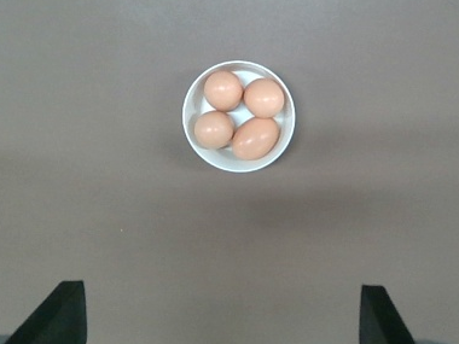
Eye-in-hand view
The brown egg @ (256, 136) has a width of 0.06 m.
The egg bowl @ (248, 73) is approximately 0.12 m in width.
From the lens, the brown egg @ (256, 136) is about 0.49 m away.
